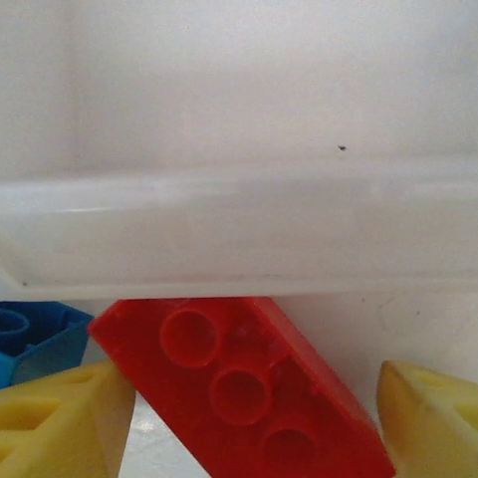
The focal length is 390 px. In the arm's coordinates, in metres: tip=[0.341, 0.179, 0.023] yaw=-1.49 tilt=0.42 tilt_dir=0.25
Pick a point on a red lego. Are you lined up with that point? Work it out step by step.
Red lego: at (228, 372)
Where the gripper would land: (257, 378)
Offset right in the image ~ -0.004 m
Offset up in the image ~ 0.008 m
Image right, in the arm's axes = (cos(yaw), sin(yaw)) = (cos(-1.49), sin(-1.49)) = (0.081, -0.997)
Image up, in the arm's axes = (-sin(yaw), cos(yaw)) = (0.997, 0.081)
Move = offset right * image right + offset up * image up = -0.004 * (0.081, -0.997) + 0.008 * (0.997, 0.081) = (0.008, 0.005) m
Goal = tip + move = (0.341, 0.179) + (0.008, 0.005) = (0.349, 0.184) m
Length of the move = sqrt(0.008**2 + 0.005**2) = 0.009 m
Lined up (within 0.02 m)? 0.009 < 0.02, so yes
